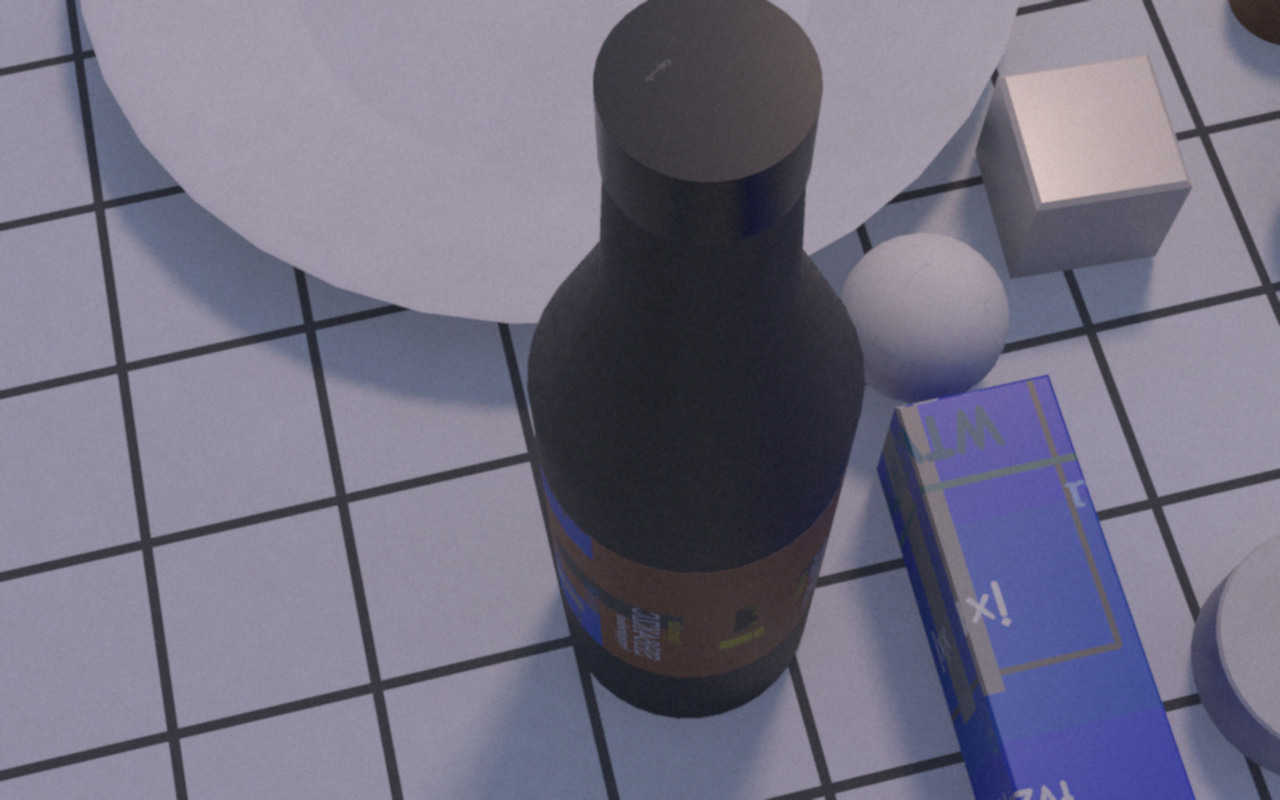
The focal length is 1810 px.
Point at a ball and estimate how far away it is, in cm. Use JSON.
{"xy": [926, 316], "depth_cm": 43.2}
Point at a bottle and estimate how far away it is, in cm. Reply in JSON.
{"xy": [696, 365], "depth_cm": 27.9}
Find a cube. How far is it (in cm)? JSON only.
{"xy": [1081, 166], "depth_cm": 44.9}
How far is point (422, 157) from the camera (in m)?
0.492
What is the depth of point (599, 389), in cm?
29.3
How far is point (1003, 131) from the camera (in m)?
0.464
